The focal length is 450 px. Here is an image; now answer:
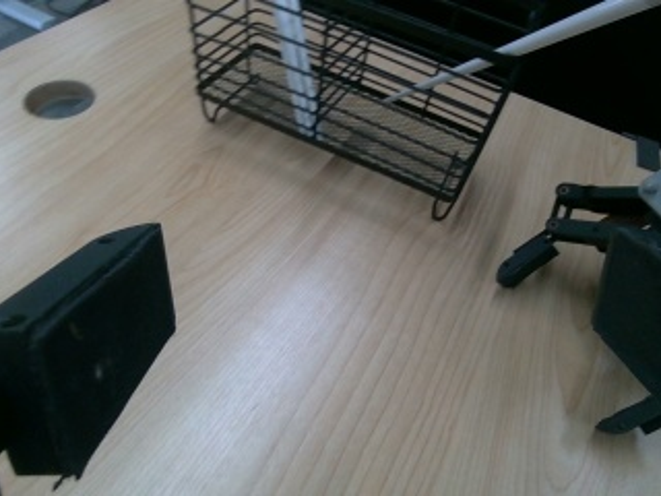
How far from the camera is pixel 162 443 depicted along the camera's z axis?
0.709ft

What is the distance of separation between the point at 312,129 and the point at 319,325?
13.3 centimetres

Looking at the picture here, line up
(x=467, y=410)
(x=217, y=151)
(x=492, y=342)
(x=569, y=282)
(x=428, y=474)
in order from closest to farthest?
(x=428, y=474), (x=467, y=410), (x=492, y=342), (x=569, y=282), (x=217, y=151)

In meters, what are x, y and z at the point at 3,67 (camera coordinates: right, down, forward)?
(-0.265, -0.147, 0.376)

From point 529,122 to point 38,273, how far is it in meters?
0.396

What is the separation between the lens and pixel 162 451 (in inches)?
8.41

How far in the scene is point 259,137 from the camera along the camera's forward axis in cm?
35.3

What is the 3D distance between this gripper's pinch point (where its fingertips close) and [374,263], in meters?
0.181

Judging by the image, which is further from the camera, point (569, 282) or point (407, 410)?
point (569, 282)

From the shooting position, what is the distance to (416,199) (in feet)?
1.076

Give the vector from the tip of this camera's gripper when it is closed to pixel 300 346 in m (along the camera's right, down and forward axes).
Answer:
(-0.032, 0.053, 0.141)

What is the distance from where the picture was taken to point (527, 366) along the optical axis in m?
0.256

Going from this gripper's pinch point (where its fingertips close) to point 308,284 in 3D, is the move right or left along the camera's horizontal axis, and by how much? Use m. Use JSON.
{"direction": "left", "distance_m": 0.029}

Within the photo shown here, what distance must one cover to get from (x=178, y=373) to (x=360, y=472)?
0.105 meters

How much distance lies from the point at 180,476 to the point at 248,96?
0.945 feet

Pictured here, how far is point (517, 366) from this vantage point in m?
0.256

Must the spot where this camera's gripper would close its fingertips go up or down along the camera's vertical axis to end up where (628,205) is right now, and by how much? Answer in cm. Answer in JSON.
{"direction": "up", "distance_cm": 2.6}

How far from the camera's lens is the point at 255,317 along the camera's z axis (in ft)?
0.854

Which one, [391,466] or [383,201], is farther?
[383,201]

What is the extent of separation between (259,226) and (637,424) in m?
0.240

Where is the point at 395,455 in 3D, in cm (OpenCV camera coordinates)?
(3.3, 10.3, 22.1)

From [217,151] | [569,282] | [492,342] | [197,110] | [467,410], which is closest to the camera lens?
[467,410]

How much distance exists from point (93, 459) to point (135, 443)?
1.8 cm

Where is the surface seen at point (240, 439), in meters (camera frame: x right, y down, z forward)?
(-0.043, 0.093, 0.220)

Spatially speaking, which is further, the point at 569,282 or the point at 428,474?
the point at 569,282

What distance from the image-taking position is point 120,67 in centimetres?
39.2

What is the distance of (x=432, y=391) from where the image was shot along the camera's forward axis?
0.795ft
